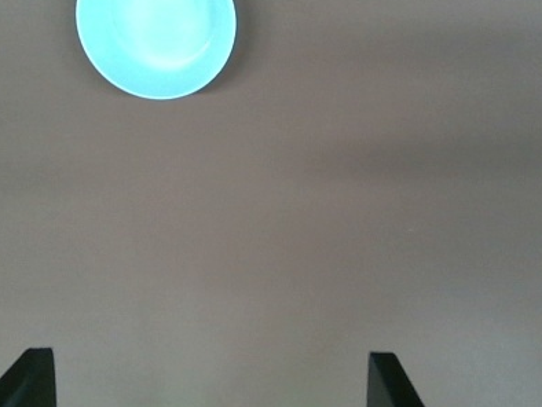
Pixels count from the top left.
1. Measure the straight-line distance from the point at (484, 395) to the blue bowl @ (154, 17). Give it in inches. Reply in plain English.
About 22.4 inches apart.
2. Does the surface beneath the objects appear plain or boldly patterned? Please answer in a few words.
Plain, without a bold pattern.
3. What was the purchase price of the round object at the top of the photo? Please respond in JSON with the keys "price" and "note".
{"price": null, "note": "The price cannot be determined from the photo."}
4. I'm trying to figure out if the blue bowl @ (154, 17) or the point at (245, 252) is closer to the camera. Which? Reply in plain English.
The blue bowl @ (154, 17).
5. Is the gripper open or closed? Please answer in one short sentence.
The gripper is open.
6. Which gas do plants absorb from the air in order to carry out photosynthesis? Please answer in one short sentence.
Plants absorb carbon dioxide for photosynthesis.
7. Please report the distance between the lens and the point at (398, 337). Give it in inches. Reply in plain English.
23.9 inches.
